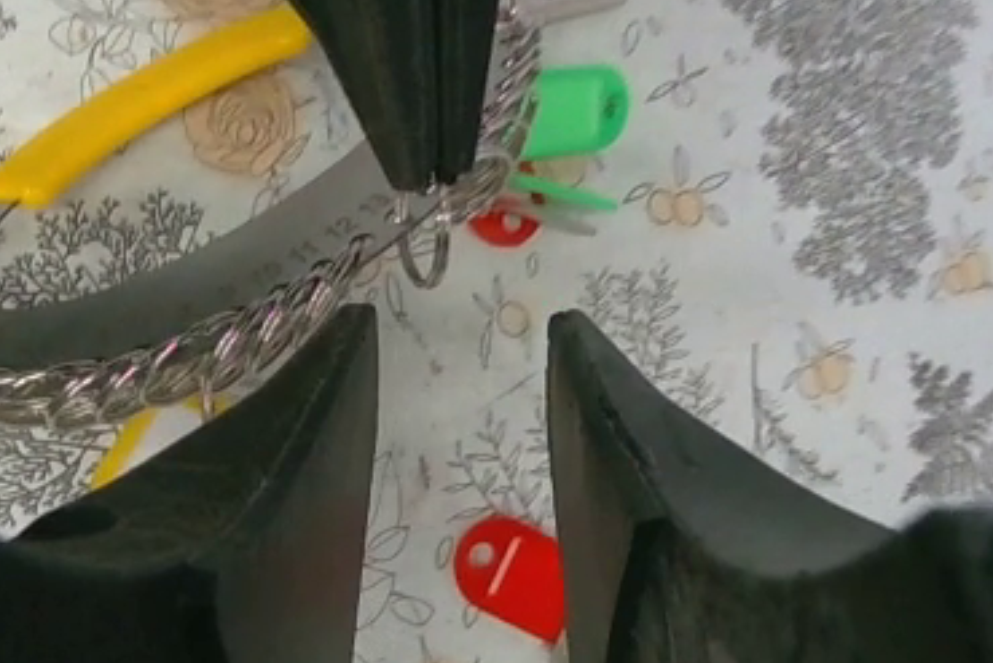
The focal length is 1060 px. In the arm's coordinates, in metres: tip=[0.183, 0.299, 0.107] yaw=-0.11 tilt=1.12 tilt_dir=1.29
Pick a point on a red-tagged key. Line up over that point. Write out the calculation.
Red-tagged key: at (505, 562)
Going straight down, the gripper lands at: (330, 375)
Offset right in the image ≈ 0.042 m
Offset up in the image ≈ -0.043 m
Image right, in the arm's axes = (cos(yaw), sin(yaw)) = (cos(-0.11), sin(-0.11)) = (0.994, -0.110)
Image up, in the arm's axes = (-sin(yaw), cos(yaw)) = (0.110, 0.994)
Move = offset right × image right + offset up × image up = 0.042 × (0.994, -0.110) + (-0.043) × (0.110, 0.994) = (0.037, -0.047) m
Target = tip + move = (0.183, 0.299) + (0.037, -0.047) = (0.220, 0.252) m
Length of the move = √(0.037² + (-0.047)²) = 0.060 m
Lined up to begin with (within 0.02 m)? 0.060 ≥ 0.02, so no
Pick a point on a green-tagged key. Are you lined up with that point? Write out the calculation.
Green-tagged key: at (578, 100)
Going straight down, the gripper lands at: (330, 375)
Offset right in the image ≈ 0.055 m
Offset up in the image ≈ 0.065 m
Image right, in the arm's axes = (cos(yaw), sin(yaw)) = (cos(-0.11), sin(-0.11)) = (0.994, -0.110)
Image up, in the arm's axes = (-sin(yaw), cos(yaw)) = (0.110, 0.994)
Move = offset right × image right + offset up × image up = 0.055 × (0.994, -0.110) + 0.065 × (0.110, 0.994) = (0.062, 0.059) m
Target = tip + move = (0.183, 0.299) + (0.062, 0.059) = (0.245, 0.358) m
Length of the move = √(0.062² + 0.059²) = 0.086 m
Lined up (within 0.02 m)? 0.086 ≥ 0.02, so no
